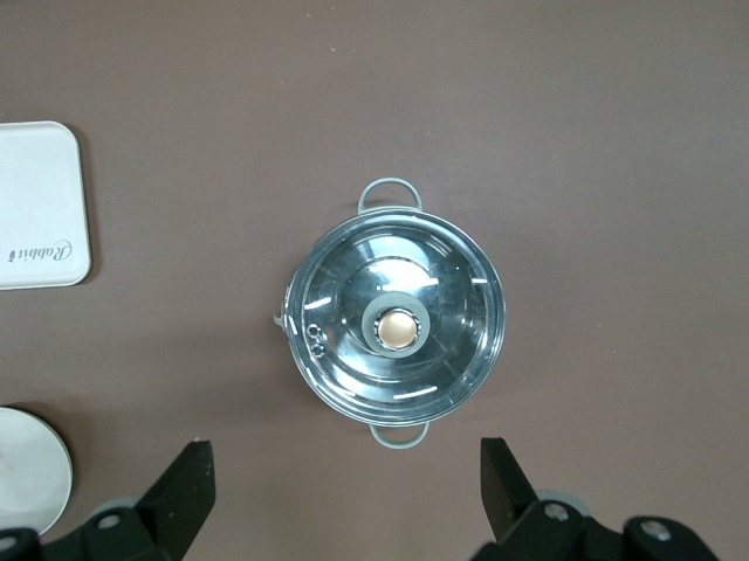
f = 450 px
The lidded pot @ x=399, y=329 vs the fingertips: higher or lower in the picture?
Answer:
Higher.
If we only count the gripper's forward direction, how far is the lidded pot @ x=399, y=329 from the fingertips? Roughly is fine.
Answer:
~0.28 m.
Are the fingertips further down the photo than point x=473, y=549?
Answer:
No.
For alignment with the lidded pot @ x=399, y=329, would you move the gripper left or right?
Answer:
Right.
